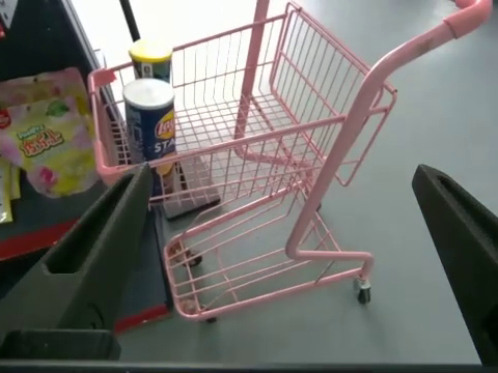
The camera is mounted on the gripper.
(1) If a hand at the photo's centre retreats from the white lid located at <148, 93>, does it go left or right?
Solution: right
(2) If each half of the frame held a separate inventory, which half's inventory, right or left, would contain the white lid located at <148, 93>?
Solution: left
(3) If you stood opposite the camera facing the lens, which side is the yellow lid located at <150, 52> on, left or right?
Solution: right
